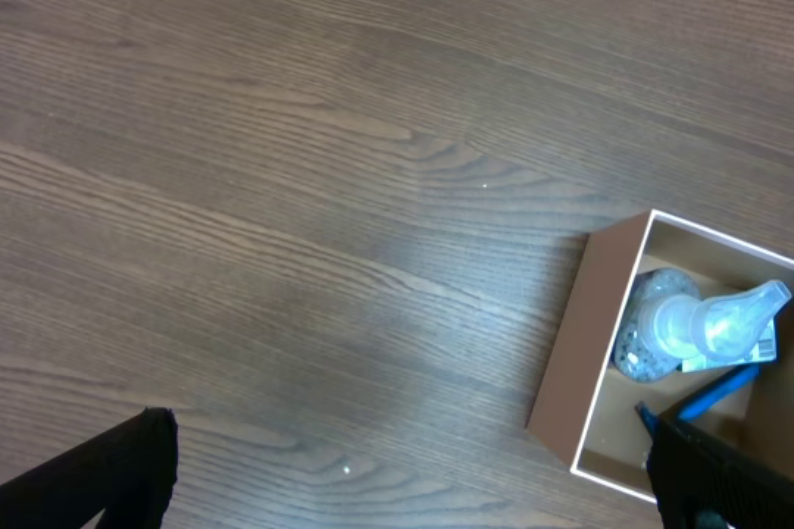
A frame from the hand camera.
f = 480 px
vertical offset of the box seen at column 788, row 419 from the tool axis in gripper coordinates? 204 mm down.
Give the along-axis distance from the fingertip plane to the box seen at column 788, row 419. 215 mm.
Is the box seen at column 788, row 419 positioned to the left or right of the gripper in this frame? Right.
